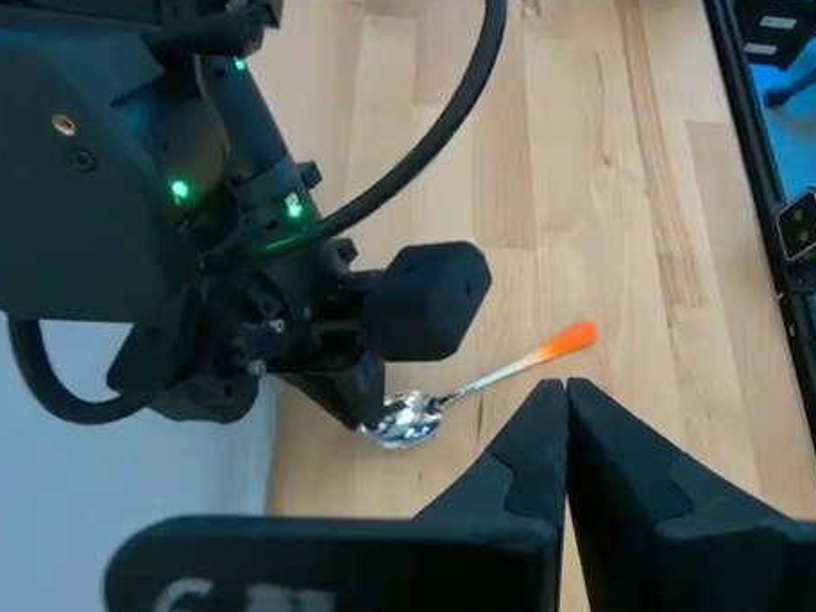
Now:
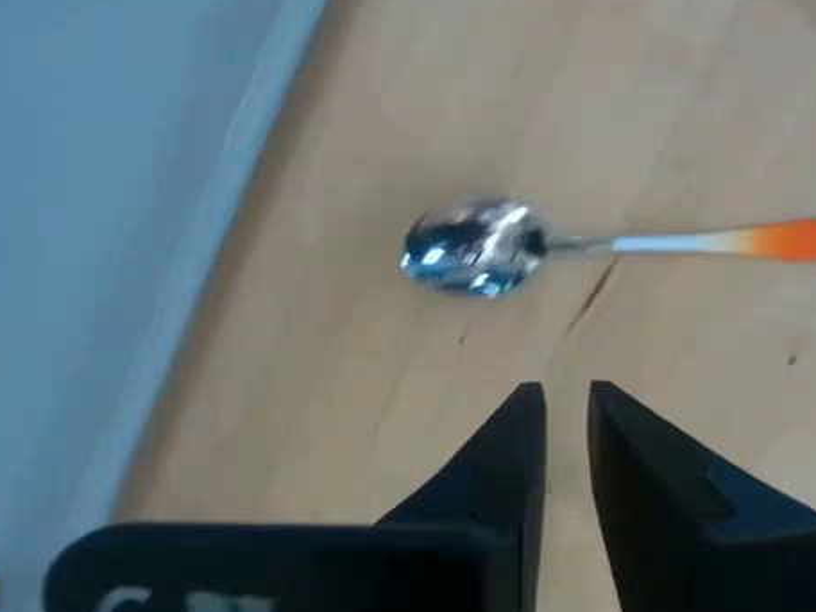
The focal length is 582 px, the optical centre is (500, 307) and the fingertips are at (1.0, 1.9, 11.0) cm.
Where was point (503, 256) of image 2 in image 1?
[418, 417]
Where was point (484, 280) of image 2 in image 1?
[412, 430]
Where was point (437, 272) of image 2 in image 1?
[386, 432]
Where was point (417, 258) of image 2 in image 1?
[374, 433]
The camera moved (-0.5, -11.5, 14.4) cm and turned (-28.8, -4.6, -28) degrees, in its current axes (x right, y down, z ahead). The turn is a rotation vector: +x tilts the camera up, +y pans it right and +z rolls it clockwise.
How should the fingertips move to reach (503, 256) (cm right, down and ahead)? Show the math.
In image 1: (418, 417)
Lens distortion: small
With the camera's turn undone = (418, 417) rotated by (28.8, 4.6, 28) degrees = (492, 86)
Shift in y = 86 - 256 = -170 px
Pixels from centre = 86 - 307 = -221 px
Depth = (focal length * move down - pixels from centre * move ahead) / shift = (582 * (-11.5) - (-221) * 14.4) / (-170) = (-6693 - (-3182.4)) / (-170) = -3510.6 / (-170) = 20.7 cm
Right of the camera = (x - centre x) * depth / focal length = (503 - 500) * 20.7 / 582 = 0.1 cm
Down from the camera = (y - centre y) * depth / focal length = (256 - 307) * 20.7 / 582 = -1.8 cm
From the fingertips = (right, down, depth) - fingertips = (0.1, -1.8, 20.7) - (1.0, 1.9, 11.0) = (-0.9, -3.7, 9.7) cm
Between the fingers? no
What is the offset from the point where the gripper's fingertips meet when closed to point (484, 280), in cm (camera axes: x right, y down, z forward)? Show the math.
In image 1: (412, 430)
Lens distortion: small
With the camera's turn undone = (412, 430) rotated by (28.8, 4.6, 28) degrees = (480, 96)
Shift in y = 96 - 280 = -184 px
Pixels from centre = 96 - 307 = -211 px
Depth = (focal length * move down - pixels from centre * move ahead) / shift = (582 * (-11.5) - (-211) * 14.4) / (-184) = (-6693 - (-3038.4)) / (-184) = -3654.6 / (-184) = 19.9 cm
Right of the camera = (x - centre x) * depth / focal length = (484 - 500) * 19.9 / 582 = -0.5 cm
Down from the camera = (y - centre y) * depth / focal length = (280 - 307) * 19.9 / 582 = -0.9 cm
From the fingertips = (right, down, depth) - fingertips = (-0.5, -0.9, 19.9) - (1.0, 1.9, 11.0) = (-1.5, -2.8, 8.9) cm
Between the fingers? no
